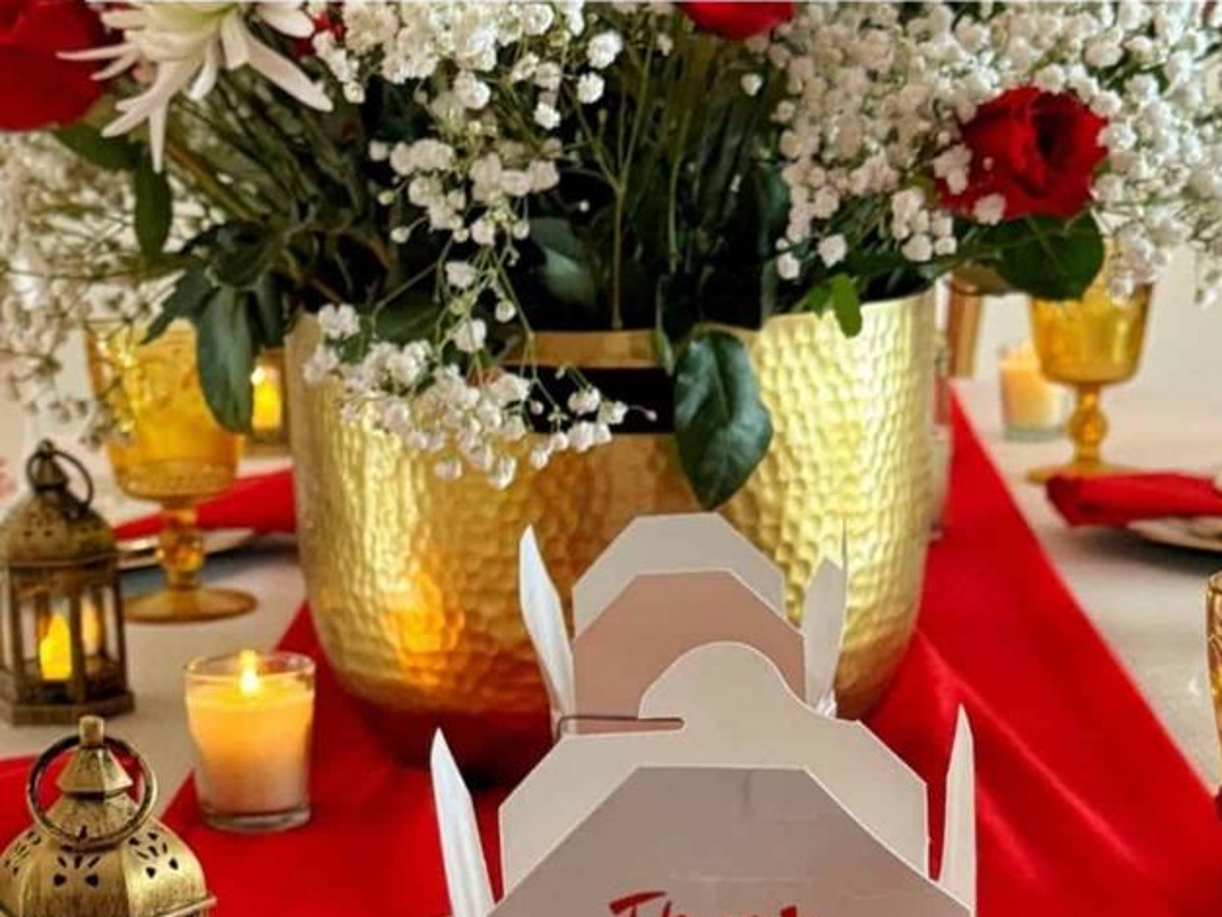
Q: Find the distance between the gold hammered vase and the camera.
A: 1.55 m.
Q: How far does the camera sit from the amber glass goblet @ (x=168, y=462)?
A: 1.98 m.
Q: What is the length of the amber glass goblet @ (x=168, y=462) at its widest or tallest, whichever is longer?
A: 0.14 m.
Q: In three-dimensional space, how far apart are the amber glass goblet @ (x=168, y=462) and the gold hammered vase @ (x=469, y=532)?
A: 0.46 m.
